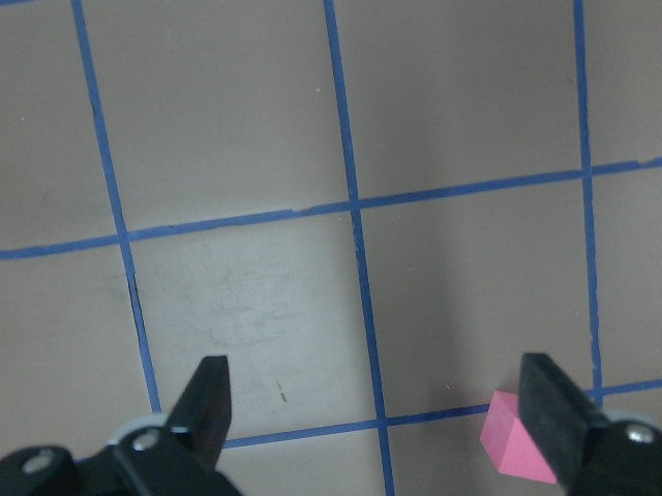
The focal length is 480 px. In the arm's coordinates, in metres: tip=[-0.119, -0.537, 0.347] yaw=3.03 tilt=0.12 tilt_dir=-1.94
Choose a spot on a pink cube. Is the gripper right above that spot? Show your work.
Pink cube: pixel (511, 448)
Going straight down, the gripper lands at: (347, 255)
Gap right in the picture ≈ 0.154 m
Gap up in the picture ≈ -0.182 m
Picture right, in the arm's axes = (cos(yaw), sin(yaw)) = (cos(3.03), sin(3.03)) = (-0.994, 0.111)
Picture up, in the arm's axes = (-sin(yaw), cos(yaw)) = (-0.111, -0.994)
Move = gap right × picture right + gap up × picture up = 0.154 × (-0.994, 0.111) + (-0.182) × (-0.111, -0.994) = (-0.133, 0.198) m
Goal = tip + move = (-0.119, -0.537) + (-0.133, 0.198) = (-0.252, -0.339) m
Length of the move = √((-0.133)² + 0.198²) = 0.239 m
Lined up (within 0.02 m)? 0.239 ≥ 0.02, so no
